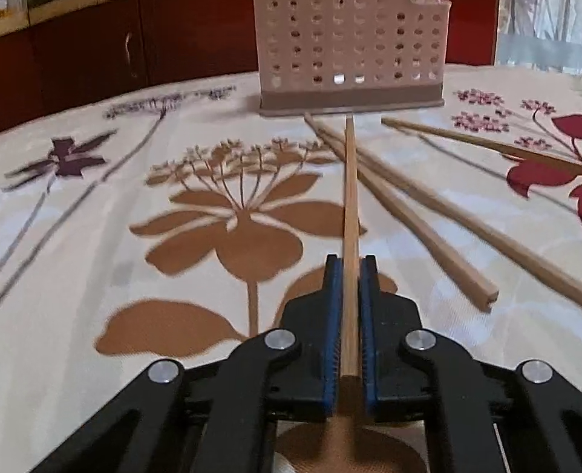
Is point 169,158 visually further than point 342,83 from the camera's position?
No

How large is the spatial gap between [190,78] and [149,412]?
29.67 inches

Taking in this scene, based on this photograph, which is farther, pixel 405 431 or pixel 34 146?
pixel 34 146

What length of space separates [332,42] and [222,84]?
0.216m

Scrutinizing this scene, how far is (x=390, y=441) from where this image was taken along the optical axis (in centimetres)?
10.2

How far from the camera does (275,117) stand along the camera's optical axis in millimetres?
329

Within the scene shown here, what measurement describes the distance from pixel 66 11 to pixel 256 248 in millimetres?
832

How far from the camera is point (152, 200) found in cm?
22.8

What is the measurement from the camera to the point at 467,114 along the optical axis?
0.308m

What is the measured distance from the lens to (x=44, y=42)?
2.227 feet

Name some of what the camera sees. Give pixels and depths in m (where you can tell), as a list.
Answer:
- pink perforated utensil holder (352, 40): 0.284 m
- wooden chopstick (350, 202)

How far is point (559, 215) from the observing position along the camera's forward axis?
0.567 feet

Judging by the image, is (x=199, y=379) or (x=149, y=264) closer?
(x=199, y=379)

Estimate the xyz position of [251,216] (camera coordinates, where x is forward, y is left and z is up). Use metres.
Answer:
(0.206, 0.022, 0.011)

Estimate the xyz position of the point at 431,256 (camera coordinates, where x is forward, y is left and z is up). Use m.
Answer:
(0.166, -0.065, -0.010)

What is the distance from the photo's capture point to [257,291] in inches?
6.31

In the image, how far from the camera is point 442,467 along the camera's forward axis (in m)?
0.049

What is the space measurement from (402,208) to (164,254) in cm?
12.8
